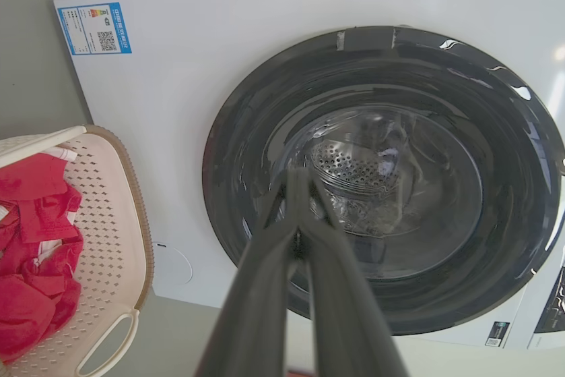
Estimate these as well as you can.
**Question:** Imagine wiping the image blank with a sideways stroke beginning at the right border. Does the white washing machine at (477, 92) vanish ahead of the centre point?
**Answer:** Yes

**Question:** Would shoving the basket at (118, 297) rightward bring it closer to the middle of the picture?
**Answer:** Yes

